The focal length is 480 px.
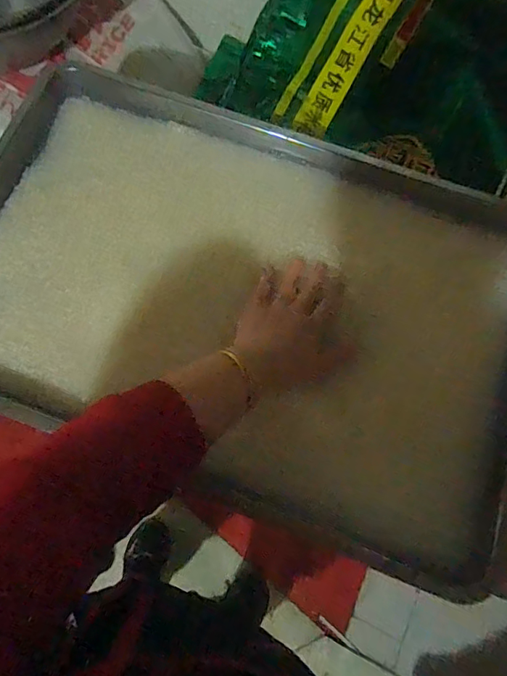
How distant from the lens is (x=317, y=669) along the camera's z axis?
1.124 metres

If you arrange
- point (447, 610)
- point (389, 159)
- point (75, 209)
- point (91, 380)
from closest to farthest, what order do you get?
point (91, 380)
point (75, 209)
point (389, 159)
point (447, 610)

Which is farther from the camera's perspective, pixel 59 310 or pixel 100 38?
pixel 100 38

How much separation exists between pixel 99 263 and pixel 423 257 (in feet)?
1.113

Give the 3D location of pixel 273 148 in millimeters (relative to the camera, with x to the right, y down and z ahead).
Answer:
(19, -220, 551)

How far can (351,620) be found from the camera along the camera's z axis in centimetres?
119.3

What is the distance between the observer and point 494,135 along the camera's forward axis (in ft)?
1.911

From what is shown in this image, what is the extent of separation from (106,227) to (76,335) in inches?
4.74

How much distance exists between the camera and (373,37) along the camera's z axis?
1.897 feet

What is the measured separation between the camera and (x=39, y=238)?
481 millimetres

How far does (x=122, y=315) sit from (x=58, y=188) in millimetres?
168

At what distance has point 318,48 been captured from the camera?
574 mm

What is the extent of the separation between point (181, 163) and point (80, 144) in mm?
118

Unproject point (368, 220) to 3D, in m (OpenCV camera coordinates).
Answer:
(0.121, -0.129, 0.531)

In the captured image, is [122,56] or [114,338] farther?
[122,56]

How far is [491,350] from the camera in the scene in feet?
1.661

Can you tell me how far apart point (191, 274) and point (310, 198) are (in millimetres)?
158

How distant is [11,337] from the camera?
0.445 metres

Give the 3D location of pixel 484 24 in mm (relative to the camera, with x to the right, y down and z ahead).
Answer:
(256, -356, 567)

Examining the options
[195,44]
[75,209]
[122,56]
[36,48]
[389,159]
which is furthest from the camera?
[195,44]

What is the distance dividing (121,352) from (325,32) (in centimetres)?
44.3

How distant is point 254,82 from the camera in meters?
0.574

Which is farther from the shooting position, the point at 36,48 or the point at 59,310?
the point at 36,48
